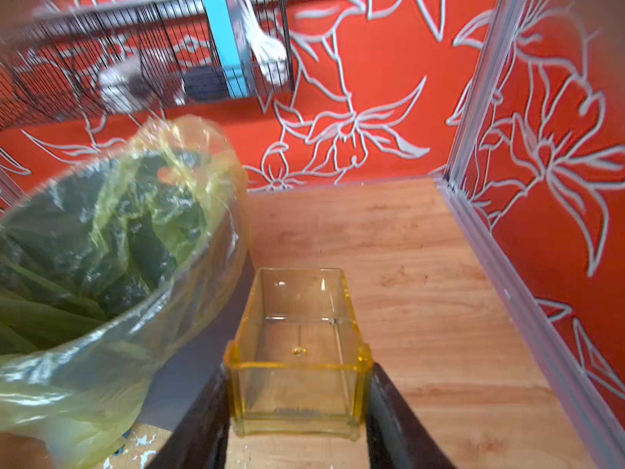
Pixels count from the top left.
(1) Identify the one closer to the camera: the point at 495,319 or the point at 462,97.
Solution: point at 495,319
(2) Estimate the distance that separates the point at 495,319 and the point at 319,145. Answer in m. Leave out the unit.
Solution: 0.477
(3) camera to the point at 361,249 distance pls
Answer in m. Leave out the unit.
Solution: 0.539
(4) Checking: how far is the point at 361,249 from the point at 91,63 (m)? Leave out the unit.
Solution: 0.602
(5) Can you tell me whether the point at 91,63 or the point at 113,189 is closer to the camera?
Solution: point at 113,189
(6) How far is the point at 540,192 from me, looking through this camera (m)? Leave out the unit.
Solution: 0.460
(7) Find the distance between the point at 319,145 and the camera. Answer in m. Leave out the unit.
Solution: 0.644
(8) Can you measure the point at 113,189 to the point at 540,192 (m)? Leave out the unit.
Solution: 0.618
